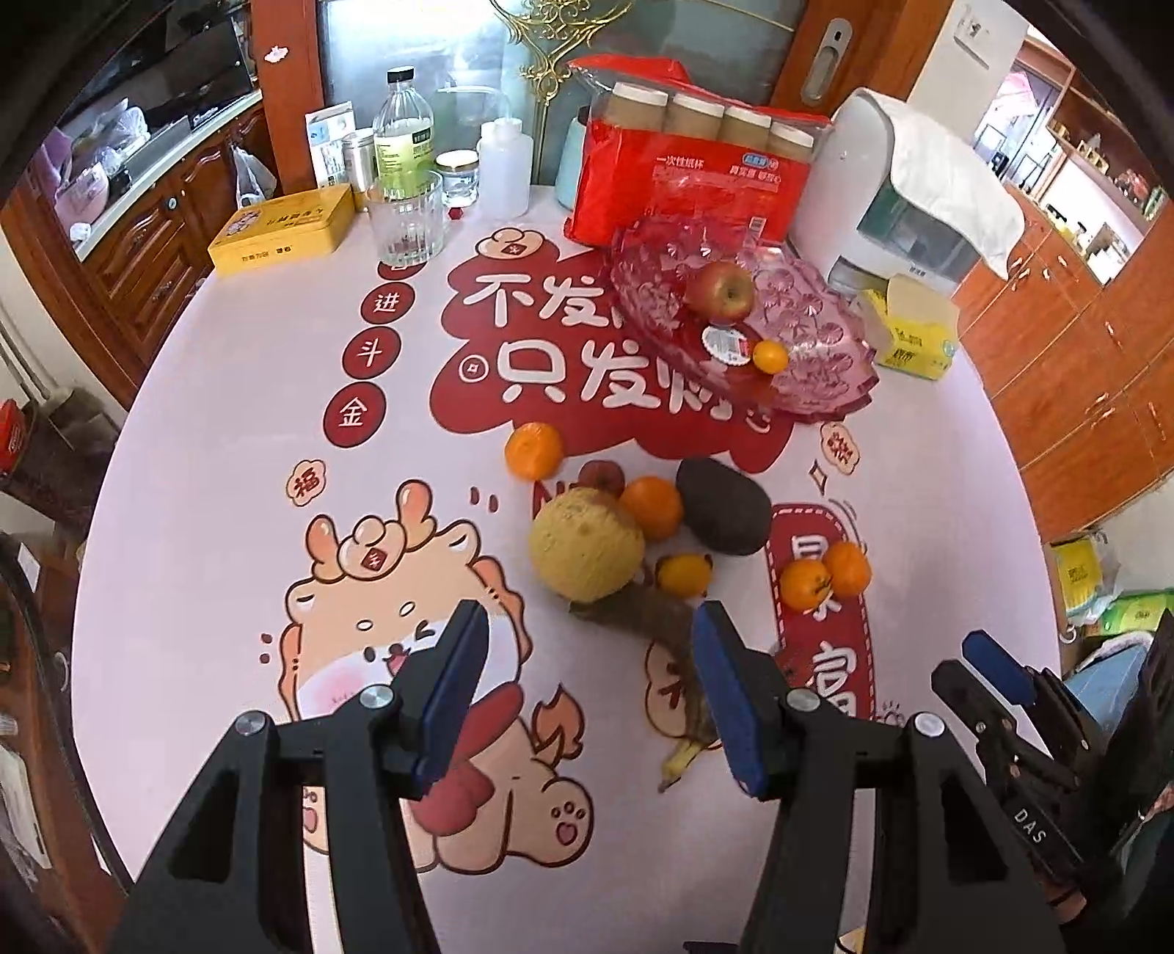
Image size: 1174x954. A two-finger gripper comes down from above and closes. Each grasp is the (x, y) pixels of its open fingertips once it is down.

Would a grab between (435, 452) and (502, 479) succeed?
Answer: No

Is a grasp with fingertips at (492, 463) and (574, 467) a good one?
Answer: Yes

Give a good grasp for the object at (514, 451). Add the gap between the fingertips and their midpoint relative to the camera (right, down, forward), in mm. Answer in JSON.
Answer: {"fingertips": [[492, 459], [575, 465]], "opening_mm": 60, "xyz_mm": [-36, -26, 322]}

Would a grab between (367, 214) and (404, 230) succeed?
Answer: Yes

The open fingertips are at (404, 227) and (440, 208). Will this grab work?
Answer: No

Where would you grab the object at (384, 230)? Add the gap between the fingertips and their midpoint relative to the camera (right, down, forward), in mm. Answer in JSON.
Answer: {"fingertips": [[370, 230], [450, 203]], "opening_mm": 90, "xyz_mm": [-176, -286, 368]}

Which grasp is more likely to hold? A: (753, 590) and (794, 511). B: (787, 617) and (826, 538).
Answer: B

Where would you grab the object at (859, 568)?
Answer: [[806, 542], [826, 616]]

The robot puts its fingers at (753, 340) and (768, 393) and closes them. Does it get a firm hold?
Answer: Yes

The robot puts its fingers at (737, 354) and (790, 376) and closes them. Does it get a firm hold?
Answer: Yes

